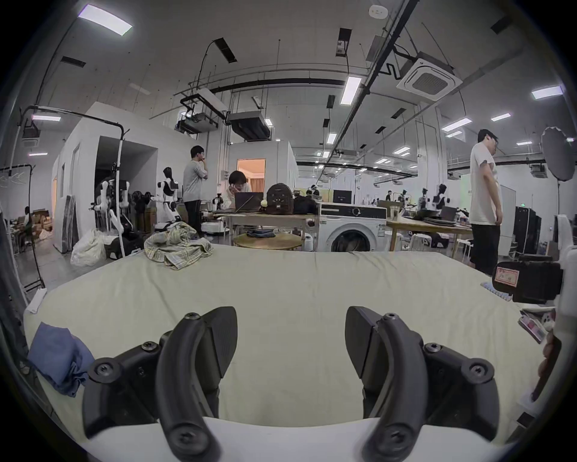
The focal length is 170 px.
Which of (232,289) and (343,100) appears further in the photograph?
(343,100)

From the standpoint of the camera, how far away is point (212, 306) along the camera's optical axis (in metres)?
0.413

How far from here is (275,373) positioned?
0.762ft

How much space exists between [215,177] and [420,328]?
6301 millimetres

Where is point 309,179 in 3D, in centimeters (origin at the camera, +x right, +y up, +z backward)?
(98.4, 245.6, -783.6)

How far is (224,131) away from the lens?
539.7 centimetres

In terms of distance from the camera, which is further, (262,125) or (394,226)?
(262,125)

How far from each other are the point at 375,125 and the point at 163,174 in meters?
9.106

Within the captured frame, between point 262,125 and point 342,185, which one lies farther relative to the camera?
point 342,185

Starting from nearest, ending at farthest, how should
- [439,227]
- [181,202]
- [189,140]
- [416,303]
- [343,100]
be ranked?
[416,303] < [439,227] < [343,100] < [181,202] < [189,140]

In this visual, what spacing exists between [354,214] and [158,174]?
193.10 inches

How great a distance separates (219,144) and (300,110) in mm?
3923

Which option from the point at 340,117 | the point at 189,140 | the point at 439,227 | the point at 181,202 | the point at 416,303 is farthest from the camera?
the point at 340,117

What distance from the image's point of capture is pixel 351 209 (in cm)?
131.4

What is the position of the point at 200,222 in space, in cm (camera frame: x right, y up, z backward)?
(-208.5, 21.6, -371.7)

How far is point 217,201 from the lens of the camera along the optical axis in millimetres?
3509

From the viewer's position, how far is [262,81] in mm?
2872

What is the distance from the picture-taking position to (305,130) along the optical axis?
7.227m

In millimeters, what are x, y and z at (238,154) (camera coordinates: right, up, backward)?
(-1950, 2992, -6014)

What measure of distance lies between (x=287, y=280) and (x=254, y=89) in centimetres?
690.9

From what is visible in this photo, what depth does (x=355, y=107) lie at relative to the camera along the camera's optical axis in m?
3.765

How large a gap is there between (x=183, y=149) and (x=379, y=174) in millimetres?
8341

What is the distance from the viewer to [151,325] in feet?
0.912
